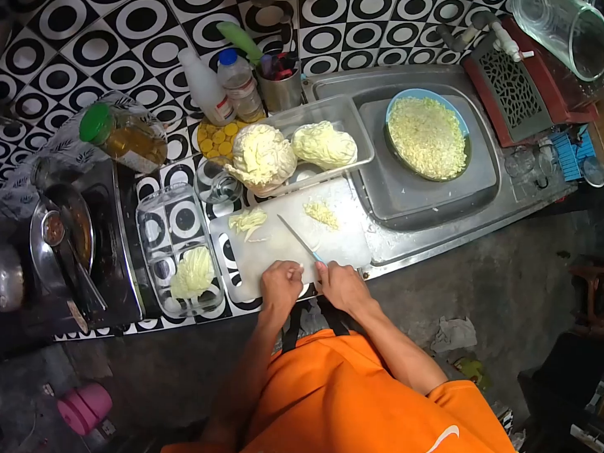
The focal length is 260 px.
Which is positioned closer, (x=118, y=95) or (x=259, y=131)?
(x=259, y=131)

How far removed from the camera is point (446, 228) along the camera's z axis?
555 mm

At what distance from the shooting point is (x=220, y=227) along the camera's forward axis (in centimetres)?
56.5

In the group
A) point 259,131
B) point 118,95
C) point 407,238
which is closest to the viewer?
point 259,131

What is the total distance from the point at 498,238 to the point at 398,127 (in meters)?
1.417

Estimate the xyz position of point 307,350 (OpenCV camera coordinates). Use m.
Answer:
(0.010, 0.225, 0.427)

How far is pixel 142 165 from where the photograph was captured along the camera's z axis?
0.497 metres

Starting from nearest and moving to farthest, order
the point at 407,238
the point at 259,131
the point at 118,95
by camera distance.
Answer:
the point at 259,131
the point at 118,95
the point at 407,238

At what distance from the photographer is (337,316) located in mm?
524

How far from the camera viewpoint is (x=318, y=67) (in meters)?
0.540

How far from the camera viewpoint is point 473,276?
132.8cm

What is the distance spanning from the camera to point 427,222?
61.5cm

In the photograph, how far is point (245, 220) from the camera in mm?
543

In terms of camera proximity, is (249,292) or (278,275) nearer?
(278,275)

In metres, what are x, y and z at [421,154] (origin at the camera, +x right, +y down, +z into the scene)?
(0.225, -0.136, 0.432)

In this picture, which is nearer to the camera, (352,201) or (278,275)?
(278,275)

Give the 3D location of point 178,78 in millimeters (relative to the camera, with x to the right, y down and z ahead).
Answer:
(-258, -313, 426)

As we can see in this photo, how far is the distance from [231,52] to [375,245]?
48.4 centimetres

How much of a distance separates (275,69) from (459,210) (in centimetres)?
58.6

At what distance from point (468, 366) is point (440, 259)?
73.2 centimetres

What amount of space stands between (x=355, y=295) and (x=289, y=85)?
0.429 m

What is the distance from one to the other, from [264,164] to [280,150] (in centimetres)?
5.7

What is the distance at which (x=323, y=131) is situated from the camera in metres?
0.425
